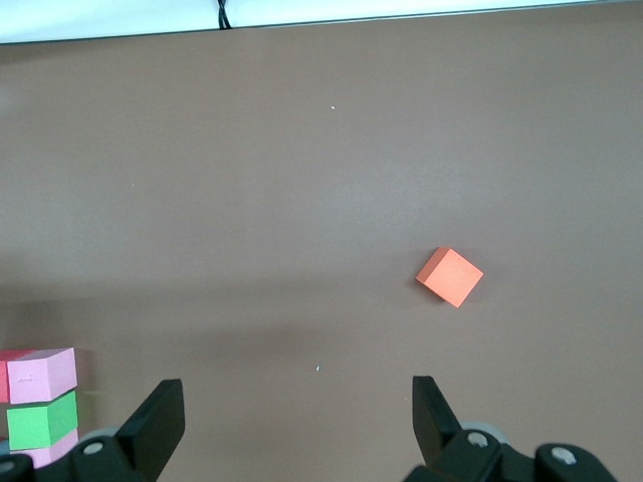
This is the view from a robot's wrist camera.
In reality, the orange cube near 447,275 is 7.0cm wide.
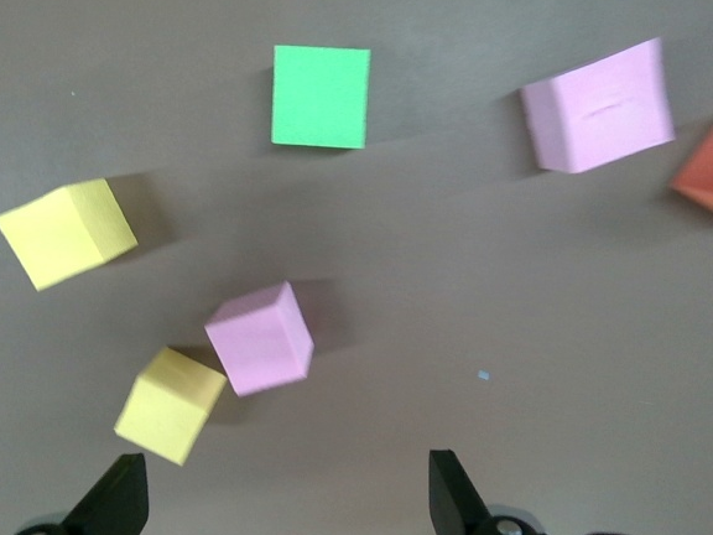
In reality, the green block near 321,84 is 6.0cm wide.
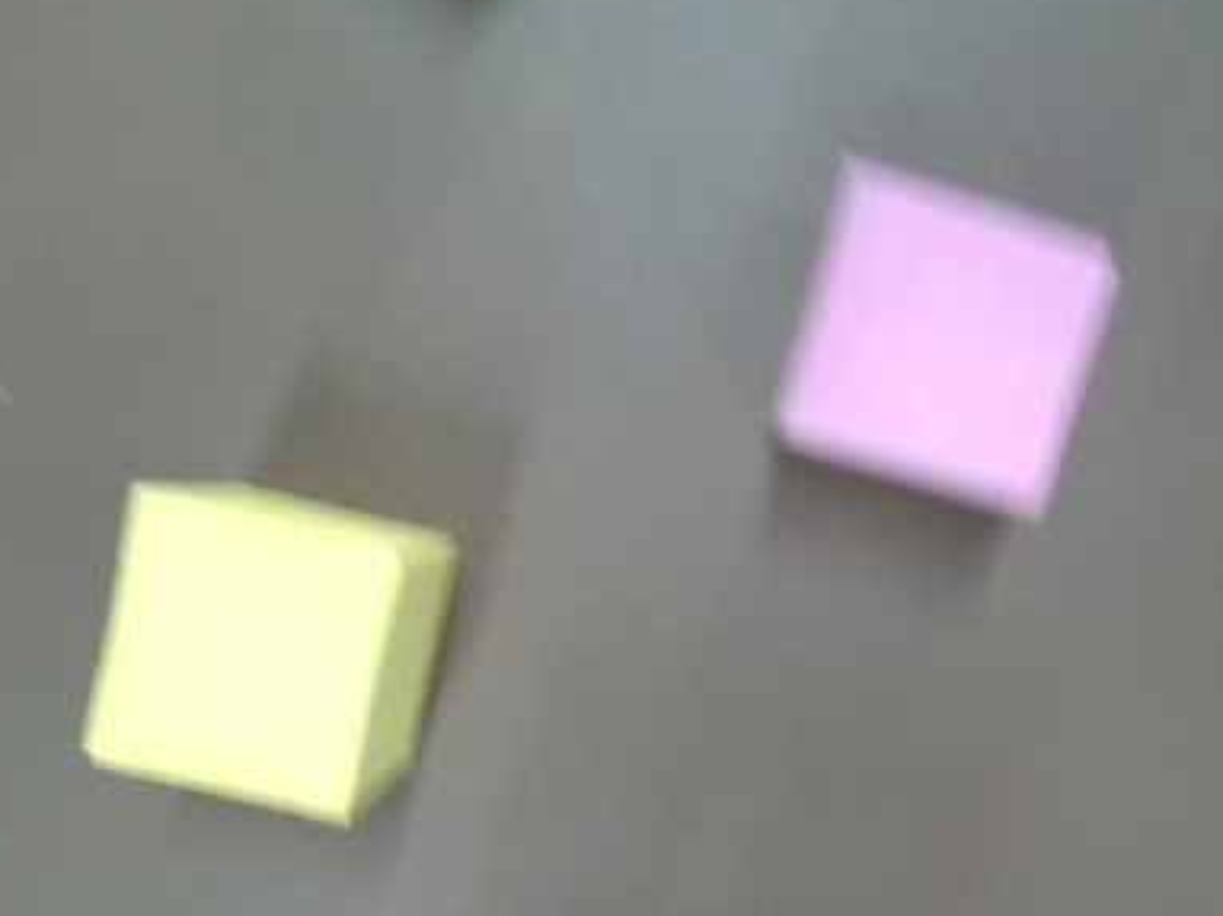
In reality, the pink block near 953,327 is 6.4cm wide.
